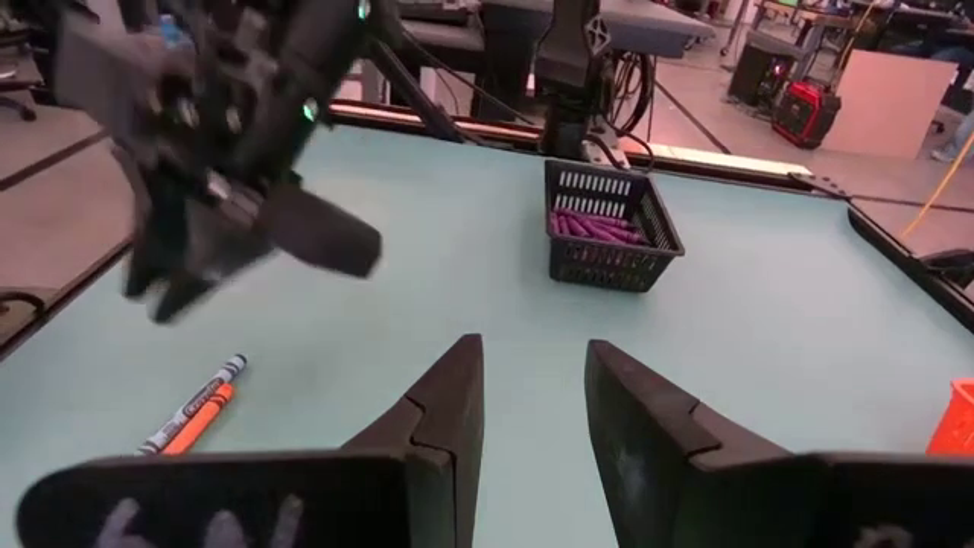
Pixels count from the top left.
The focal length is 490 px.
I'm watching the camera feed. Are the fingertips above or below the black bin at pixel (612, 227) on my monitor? below
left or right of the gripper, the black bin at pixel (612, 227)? right
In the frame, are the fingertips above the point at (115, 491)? yes
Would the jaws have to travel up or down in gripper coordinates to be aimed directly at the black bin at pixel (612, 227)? down
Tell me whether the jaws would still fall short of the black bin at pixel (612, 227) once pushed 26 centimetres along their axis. yes
